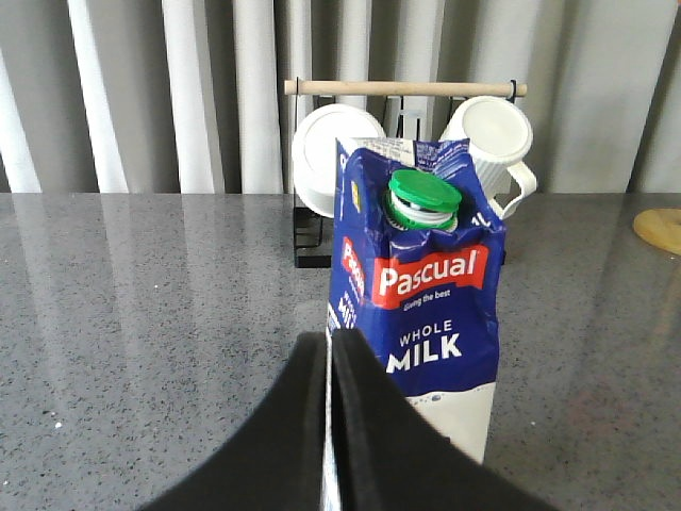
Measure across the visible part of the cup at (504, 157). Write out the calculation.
Actual size ≈ 10.1 cm
Edge pixels: (464, 103), (531, 192)
Size in pixels = √((531 − 464)² + (192 − 103)²) = 111 px
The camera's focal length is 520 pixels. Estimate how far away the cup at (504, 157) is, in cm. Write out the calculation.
Depth = focal length × actual size / size in pixels = 520 × 10.1 / 111 = 47.3 cm
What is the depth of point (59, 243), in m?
0.57
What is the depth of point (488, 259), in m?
0.21
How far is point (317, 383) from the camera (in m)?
0.09
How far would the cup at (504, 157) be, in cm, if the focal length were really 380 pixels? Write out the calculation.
Depth = focal length × actual size / size in pixels = 380 × 10.1 / 111 = 34.6 cm
